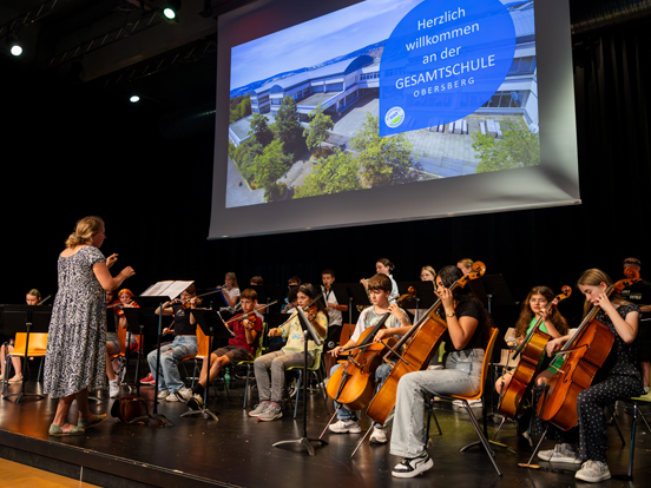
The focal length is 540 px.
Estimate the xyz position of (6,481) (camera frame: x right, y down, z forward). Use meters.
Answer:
(-1.85, 1.38, 3.07)

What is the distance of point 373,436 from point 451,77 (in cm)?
348

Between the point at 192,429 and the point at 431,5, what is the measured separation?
4551mm

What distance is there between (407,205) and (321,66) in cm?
199

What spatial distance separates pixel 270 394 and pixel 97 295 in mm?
1667

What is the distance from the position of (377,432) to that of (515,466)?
33.7 inches

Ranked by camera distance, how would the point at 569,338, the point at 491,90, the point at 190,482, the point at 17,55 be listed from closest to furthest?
the point at 190,482, the point at 569,338, the point at 491,90, the point at 17,55

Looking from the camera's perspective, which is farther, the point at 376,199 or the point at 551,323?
the point at 376,199

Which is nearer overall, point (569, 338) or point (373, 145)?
point (569, 338)

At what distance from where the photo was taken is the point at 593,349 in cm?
290

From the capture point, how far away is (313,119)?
246 inches

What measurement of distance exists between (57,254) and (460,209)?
835 cm

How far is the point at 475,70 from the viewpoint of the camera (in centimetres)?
511

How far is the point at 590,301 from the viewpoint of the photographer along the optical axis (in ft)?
10.0

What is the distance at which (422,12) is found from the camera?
5.50m

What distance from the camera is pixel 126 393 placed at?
5.66m

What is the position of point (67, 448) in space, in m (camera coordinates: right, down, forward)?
(-1.55, 1.23, 3.19)

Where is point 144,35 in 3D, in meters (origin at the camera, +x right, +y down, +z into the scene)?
(-3.07, -3.53, 9.05)

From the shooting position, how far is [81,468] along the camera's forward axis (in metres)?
3.13

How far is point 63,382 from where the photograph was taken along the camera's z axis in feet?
11.3

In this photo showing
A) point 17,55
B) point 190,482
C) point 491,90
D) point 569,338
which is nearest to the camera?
point 190,482

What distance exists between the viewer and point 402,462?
9.05 feet

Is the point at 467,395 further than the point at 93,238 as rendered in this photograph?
No
